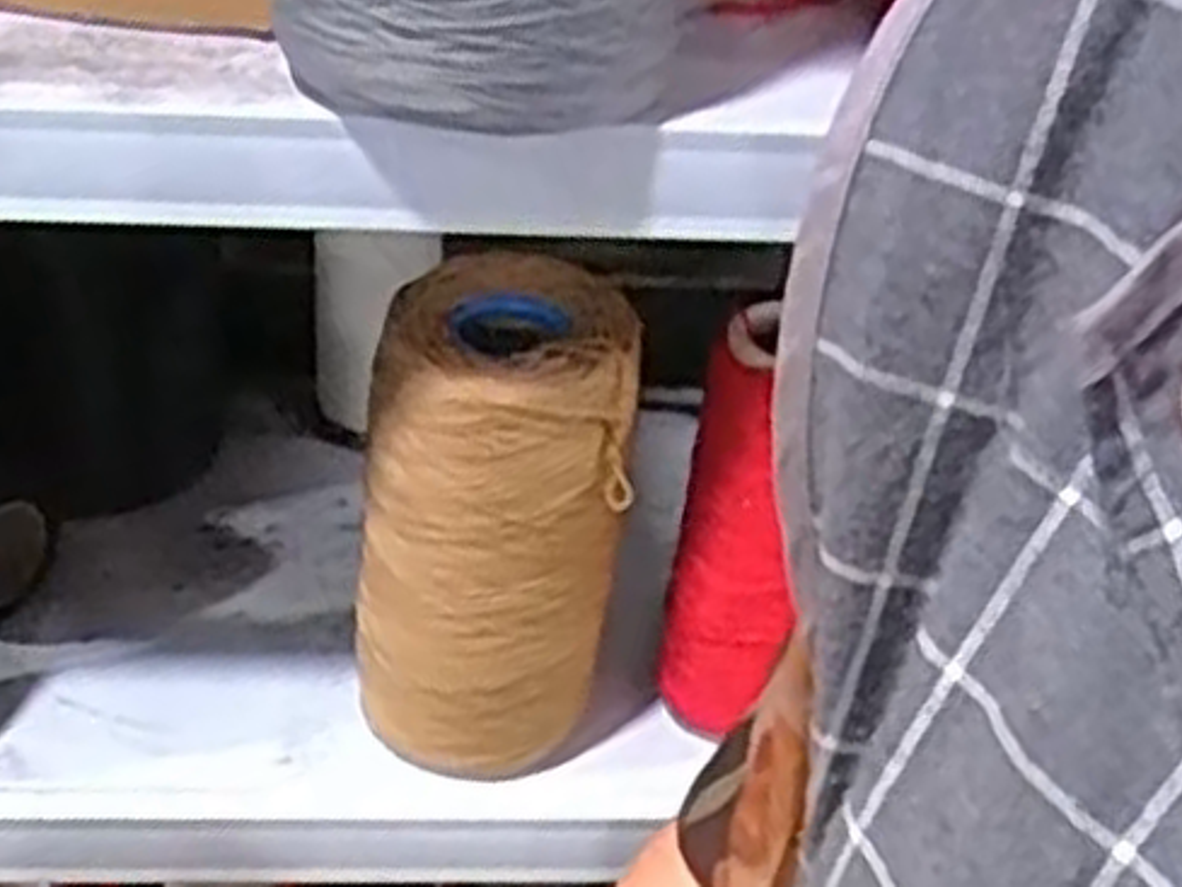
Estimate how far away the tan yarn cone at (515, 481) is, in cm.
98.7
